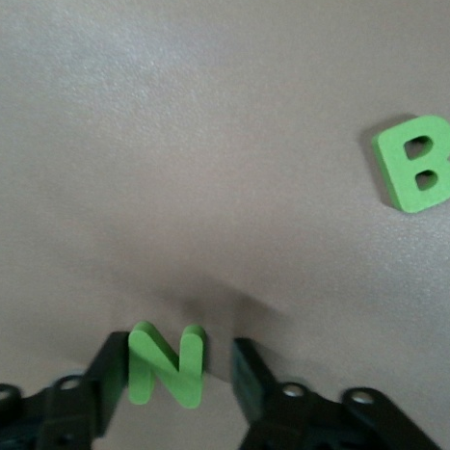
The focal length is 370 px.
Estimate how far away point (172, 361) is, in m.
0.146
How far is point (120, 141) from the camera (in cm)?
14.1
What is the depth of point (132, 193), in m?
0.144
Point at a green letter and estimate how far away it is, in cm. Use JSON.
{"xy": [400, 170], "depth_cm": 12.9}
